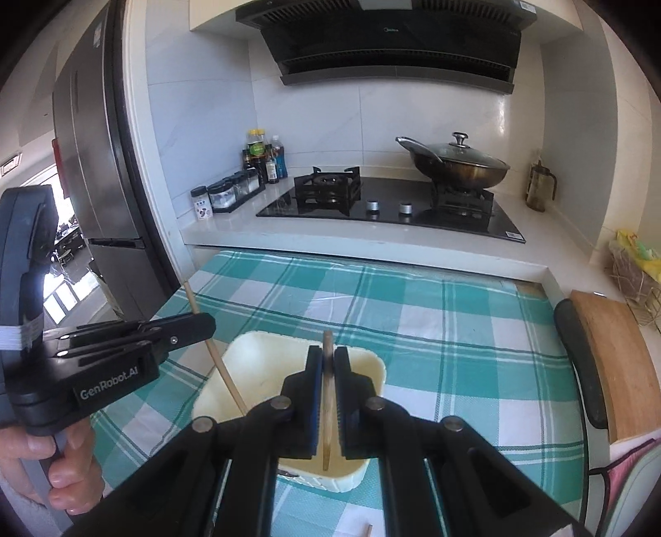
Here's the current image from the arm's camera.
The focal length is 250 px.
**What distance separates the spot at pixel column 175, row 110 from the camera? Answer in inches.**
21.3 in

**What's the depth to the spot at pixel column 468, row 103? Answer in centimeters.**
66.5 cm

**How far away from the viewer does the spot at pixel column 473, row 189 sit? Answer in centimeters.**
58.5 cm

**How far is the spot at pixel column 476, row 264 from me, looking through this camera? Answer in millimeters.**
480 mm

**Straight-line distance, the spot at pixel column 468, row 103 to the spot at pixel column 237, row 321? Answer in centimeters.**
105.9 cm

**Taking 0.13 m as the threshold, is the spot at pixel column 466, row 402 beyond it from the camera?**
yes

